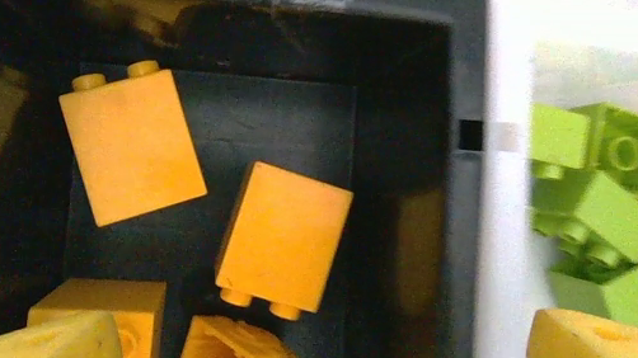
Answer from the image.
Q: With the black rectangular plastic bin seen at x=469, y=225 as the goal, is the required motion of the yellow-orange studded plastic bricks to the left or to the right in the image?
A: right
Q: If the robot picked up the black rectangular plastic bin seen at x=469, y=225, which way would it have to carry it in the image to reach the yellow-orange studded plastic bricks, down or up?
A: up
